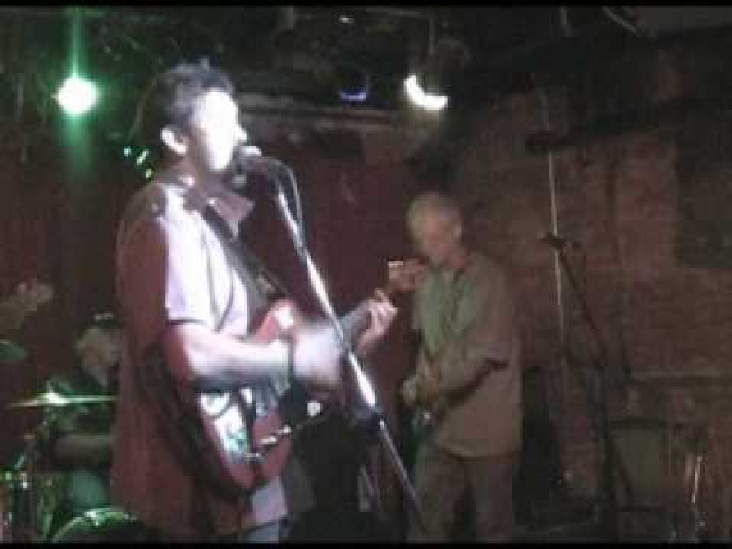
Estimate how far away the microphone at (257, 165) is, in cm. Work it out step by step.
Edge pixels: (228, 177), (292, 171)
Physical size across the view: about 14.8 cm
Size in the image = sqrt((292 - 228)^2 + (177 - 171)^2) = 64 px
Focal length: about 1130 px
Distance = focal length * physical size / size in the image = 1130 * 14.8 / 64 = 261.3 cm
